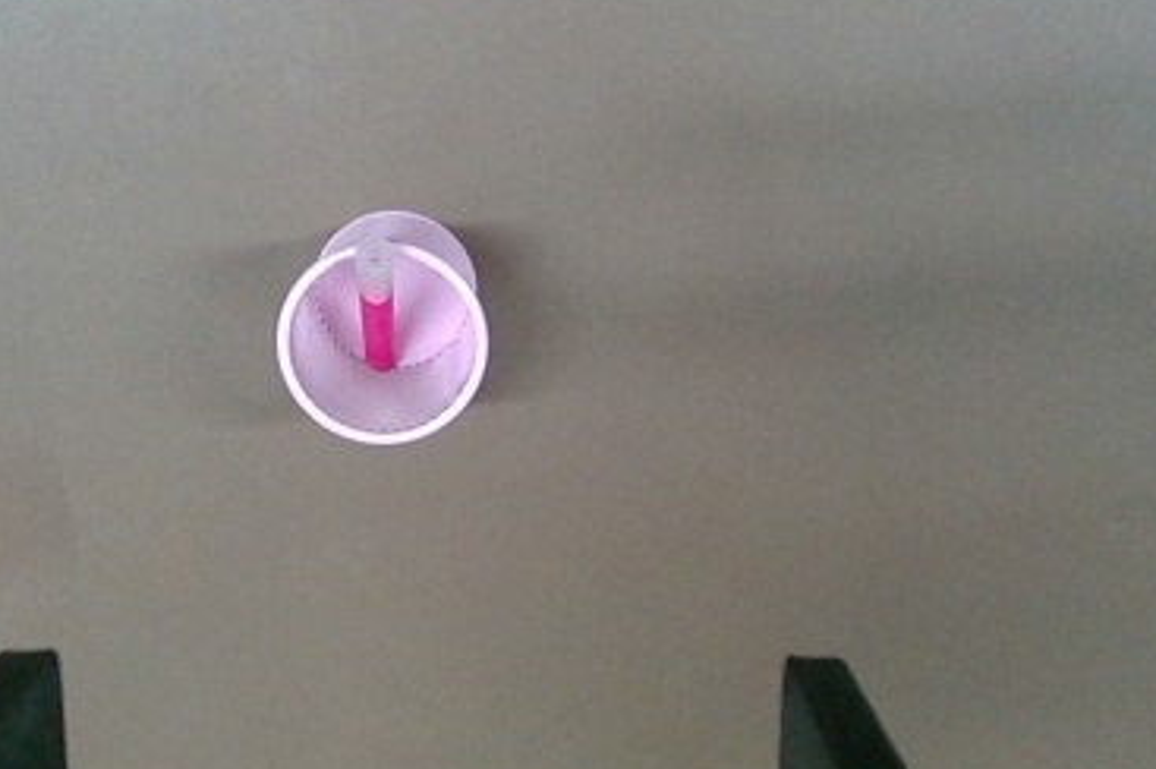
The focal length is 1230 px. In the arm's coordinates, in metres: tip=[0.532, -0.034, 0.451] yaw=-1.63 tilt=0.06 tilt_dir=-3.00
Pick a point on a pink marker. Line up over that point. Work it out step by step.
Pink marker: at (376, 256)
Spot straight below the gripper: (468, 292)
Offset right in the picture ~ -0.038 m
Offset up in the picture ~ 0.018 m
Picture right, in the arm's axes = (cos(yaw), sin(yaw)) = (cos(-1.63), sin(-1.63)) = (-0.059, -0.998)
Picture up, in the arm's axes = (-sin(yaw), cos(yaw)) = (0.998, -0.059)
Move = offset right * picture right + offset up * picture up = -0.038 * (-0.059, -0.998) + 0.018 * (0.998, -0.059) = (0.020, 0.037) m
New position = tip + move = (0.532, -0.034) + (0.020, 0.037) = (0.552, 0.003) m
Length of the move = sqrt(0.020**2 + 0.037**2) = 0.042 m
Lined up already (within 0.02 m)? 0.042 >= 0.02, so no
